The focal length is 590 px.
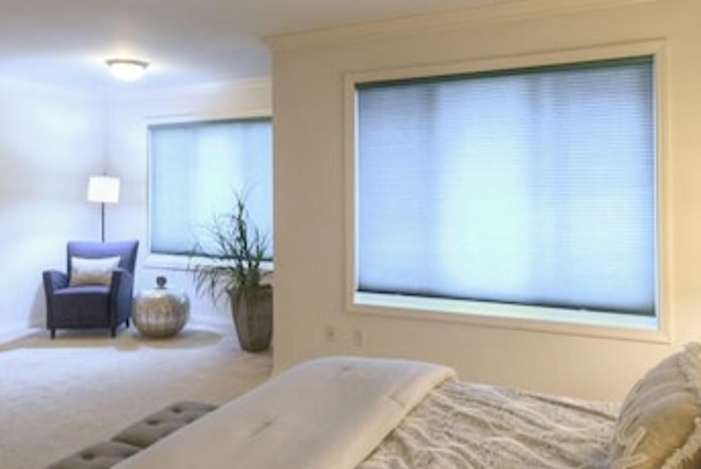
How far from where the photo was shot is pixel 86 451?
231 centimetres

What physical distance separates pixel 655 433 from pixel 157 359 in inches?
169

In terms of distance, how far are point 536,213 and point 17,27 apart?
3.59 m

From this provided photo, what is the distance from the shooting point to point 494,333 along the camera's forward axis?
3.74m

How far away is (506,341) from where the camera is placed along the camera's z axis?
371cm

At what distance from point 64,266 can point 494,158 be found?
16.1 feet

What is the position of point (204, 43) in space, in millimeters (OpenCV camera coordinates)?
(-1095, -1445, 4306)

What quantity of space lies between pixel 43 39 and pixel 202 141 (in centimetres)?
213

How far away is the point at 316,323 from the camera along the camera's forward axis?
171 inches

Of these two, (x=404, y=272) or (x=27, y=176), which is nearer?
(x=404, y=272)

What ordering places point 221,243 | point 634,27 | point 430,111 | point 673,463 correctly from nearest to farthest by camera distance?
1. point 673,463
2. point 634,27
3. point 430,111
4. point 221,243

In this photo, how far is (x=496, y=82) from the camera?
144 inches

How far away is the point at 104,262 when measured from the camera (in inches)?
235

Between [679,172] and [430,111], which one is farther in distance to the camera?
[430,111]

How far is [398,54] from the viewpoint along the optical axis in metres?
3.89

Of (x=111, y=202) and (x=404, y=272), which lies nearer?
(x=404, y=272)

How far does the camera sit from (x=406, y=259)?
4070 millimetres

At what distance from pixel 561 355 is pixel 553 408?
1.55m

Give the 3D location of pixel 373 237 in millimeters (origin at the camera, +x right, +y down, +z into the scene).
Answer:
(163, -1, 4152)

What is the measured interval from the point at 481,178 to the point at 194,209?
3.47 m

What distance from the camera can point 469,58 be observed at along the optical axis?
3.67m

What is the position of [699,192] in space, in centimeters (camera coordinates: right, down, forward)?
(188, -24, 321)

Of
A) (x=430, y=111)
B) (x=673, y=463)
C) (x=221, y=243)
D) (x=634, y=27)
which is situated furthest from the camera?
(x=221, y=243)
